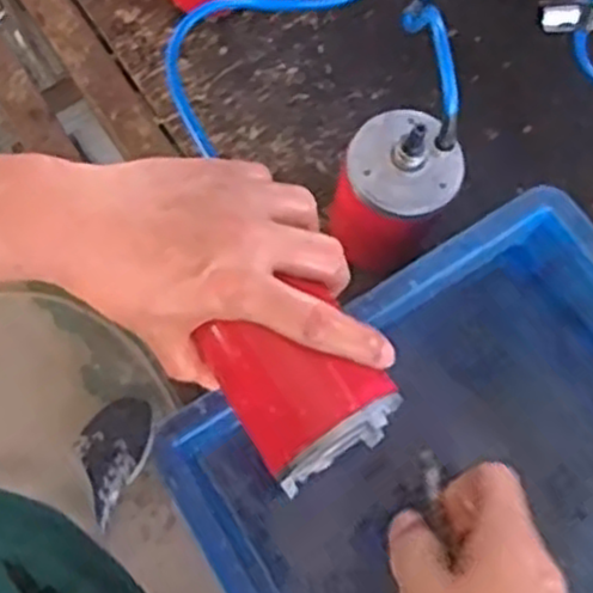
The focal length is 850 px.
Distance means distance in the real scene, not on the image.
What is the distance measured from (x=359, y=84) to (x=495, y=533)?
1.337 feet

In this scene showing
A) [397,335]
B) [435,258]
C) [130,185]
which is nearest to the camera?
[130,185]

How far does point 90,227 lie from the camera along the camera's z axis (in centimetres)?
39.4

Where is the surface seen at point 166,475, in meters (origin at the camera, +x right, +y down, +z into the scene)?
(-0.075, 0.098, 0.501)

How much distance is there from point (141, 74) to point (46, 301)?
794mm

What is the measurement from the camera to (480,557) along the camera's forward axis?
41.8 cm

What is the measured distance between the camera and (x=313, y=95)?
708mm

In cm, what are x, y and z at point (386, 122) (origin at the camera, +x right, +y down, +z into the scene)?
(5.9, -11.5, 55.1)

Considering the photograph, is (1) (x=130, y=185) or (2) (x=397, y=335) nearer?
(1) (x=130, y=185)

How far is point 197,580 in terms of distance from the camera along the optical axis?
1362mm

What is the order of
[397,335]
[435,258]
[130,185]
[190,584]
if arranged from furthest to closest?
[190,584] > [397,335] > [435,258] > [130,185]

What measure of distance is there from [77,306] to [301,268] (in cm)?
104.6

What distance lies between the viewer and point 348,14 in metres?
0.72

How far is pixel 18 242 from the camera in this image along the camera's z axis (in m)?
0.38

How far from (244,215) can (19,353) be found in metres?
1.08

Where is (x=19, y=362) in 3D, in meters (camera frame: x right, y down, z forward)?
(-0.458, 0.106, 1.407)

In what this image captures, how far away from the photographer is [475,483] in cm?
46.9

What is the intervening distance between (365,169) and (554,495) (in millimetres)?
247

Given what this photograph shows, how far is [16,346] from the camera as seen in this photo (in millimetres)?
1412

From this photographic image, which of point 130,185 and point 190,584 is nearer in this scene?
point 130,185

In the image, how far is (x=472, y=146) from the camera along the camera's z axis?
692mm

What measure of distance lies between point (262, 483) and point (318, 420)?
201 millimetres
